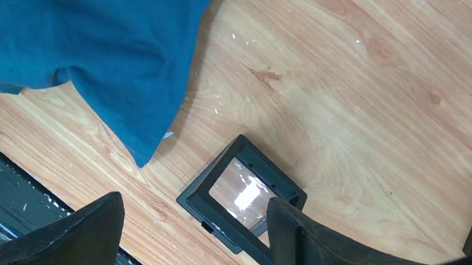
Question: What is the projected distance from the fingertips to the teal garment seen at (106, 37) along the approach direction?
A. 34 millimetres
B. 131 millimetres
C. 66 millimetres
D. 17 millimetres
Answer: B.

Question: Determine whether the teal garment seen at (106, 37) is positioned to the right of the gripper in the frame.
A. No
B. Yes
Answer: A.

